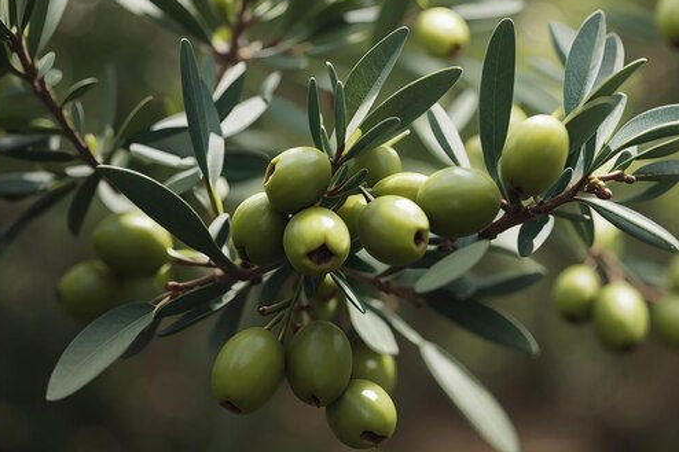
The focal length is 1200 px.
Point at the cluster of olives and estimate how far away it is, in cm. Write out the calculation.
Position in the image: (312, 378)
Edges: (217, 355), (392, 400)
Size in the image = sqrt((392 - 217)**2 + (400 - 355)**2) = 181 px
True size ~ 4.6 cm
Distance = focal length * true size / size in the image = 1200 * 4.6 / 181 = 30.5 cm
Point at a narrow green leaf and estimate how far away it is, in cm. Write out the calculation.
Position in the image: (496, 95)
Edges: (501, 188), (503, 19)
Size in the image = sqrt((503 - 501)**2 + (188 - 19)**2) = 169 px
True size ~ 4.4 cm
Distance = focal length * true size / size in the image = 1200 * 4.4 / 169 = 31.2 cm
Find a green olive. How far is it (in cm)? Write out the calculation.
Position in the image: (248, 370)
Edges: (228, 410), (267, 331)
Size in the image = sqrt((267 - 228)**2 + (410 - 331)**2) = 88 px
True size ~ 2.2 cm
Distance = focal length * true size / size in the image = 1200 * 2.2 / 88 = 30.0 cm
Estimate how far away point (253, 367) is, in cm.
30.4
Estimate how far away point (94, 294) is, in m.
0.36
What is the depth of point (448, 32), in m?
0.41
